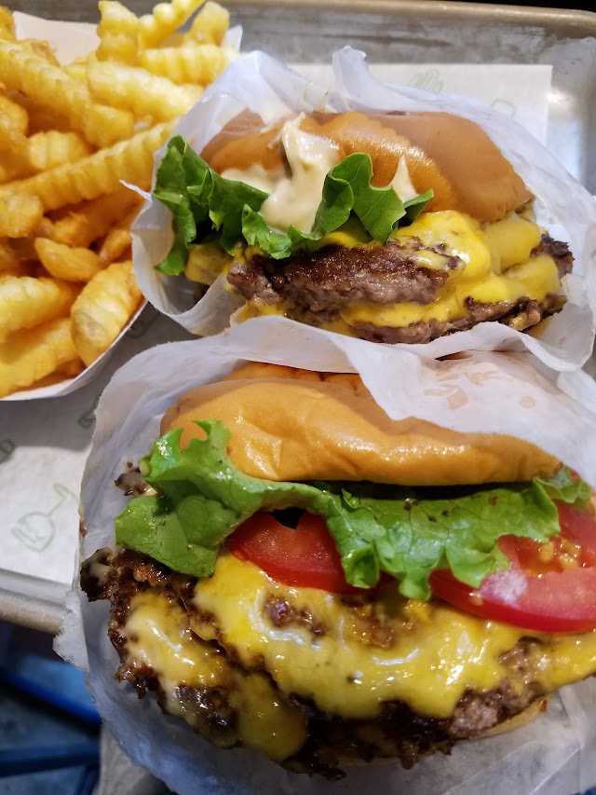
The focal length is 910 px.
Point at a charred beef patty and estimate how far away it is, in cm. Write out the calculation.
Position in the image: (234, 677)
Edges: (85, 591), (543, 699)
Size in pixels = sqrt((543 - 85)^2 + (699 - 591)^2) = 471 px
True size ≈ 10.9 cm
Depth = focal length * true size / size in pixels = 910 * 10.9 / 471 = 21.1 cm
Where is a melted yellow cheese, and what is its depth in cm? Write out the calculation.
Position in the image: (467, 275)
Edges: (238, 314), (551, 258)
Size in pixels = sqrt((551 - 238)^2 + (314 - 258)^2) = 318 px
True size ≈ 8.2 cm
Depth = focal length * true size / size in pixels = 910 * 8.2 / 318 = 23.5 cm
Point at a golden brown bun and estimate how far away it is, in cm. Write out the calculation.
Position in the image: (343, 432)
Edges: (172, 407), (552, 472)
Size in pixels = sqrt((552 - 172)^2 + (472 - 407)^2) = 386 px
True size ≈ 8.8 cm
Depth = focal length * true size / size in pixels = 910 * 8.8 / 386 = 20.7 cm
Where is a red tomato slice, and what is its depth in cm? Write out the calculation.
Position in the image: (292, 552)
Edges: (236, 529), (360, 589)
Size in pixels = sqrt((360 - 236)^2 + (589 - 529)^2) = 138 px
True size ≈ 3.2 cm
Depth = focal length * true size / size in pixels = 910 * 3.2 / 138 = 21.1 cm
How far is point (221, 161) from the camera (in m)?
0.26
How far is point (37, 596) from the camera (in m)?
0.29
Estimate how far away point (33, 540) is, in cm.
30.1
